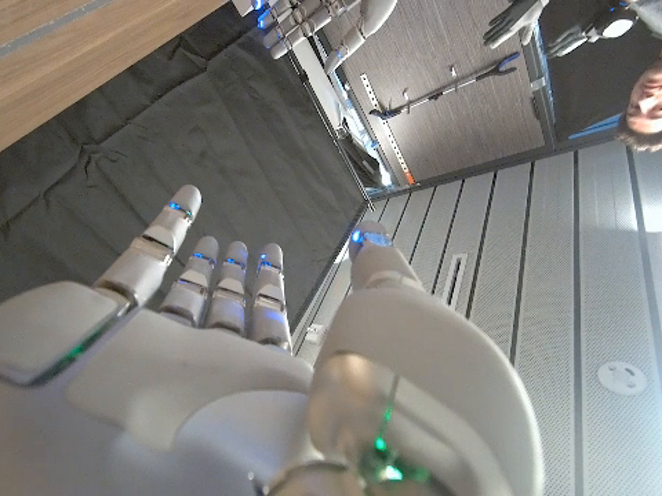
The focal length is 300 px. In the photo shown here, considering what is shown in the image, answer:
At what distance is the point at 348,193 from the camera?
1.32 m

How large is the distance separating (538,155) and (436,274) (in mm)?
1023

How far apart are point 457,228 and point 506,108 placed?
0.71 meters

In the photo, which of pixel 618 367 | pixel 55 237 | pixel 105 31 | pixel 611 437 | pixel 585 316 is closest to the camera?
pixel 105 31

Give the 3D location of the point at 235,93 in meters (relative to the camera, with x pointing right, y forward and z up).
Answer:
(-0.292, 0.894, 0.431)

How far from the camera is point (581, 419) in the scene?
4.028 feet

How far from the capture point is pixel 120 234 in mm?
640

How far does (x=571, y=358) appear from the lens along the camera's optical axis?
136.9 centimetres

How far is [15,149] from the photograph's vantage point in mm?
486

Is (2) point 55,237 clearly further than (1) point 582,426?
No

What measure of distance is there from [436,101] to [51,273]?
7.150 feet

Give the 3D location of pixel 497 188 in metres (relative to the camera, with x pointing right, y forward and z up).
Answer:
(1.067, 2.234, 0.361)

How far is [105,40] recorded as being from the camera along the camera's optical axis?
415mm

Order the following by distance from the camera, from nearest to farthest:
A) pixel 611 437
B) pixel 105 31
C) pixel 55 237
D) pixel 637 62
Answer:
1. pixel 105 31
2. pixel 55 237
3. pixel 611 437
4. pixel 637 62

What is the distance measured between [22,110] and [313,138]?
89.3 cm

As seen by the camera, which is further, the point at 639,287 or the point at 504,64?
the point at 504,64

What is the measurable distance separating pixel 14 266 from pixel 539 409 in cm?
167.2

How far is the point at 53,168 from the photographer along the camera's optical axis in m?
0.53

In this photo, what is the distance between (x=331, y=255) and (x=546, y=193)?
58.50 inches

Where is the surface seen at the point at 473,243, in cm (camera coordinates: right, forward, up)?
(82.9, 199.4, 2.3)

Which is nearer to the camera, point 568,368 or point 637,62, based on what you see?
point 568,368

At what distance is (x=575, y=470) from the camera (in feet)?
3.74

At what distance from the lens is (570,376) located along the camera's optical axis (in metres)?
1.33
